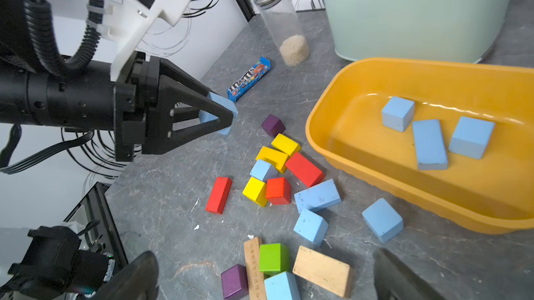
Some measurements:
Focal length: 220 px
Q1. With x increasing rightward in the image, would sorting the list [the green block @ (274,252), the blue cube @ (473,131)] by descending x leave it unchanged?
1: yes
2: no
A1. 2

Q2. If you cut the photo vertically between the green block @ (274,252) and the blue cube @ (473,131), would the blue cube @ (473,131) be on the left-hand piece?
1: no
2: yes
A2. 1

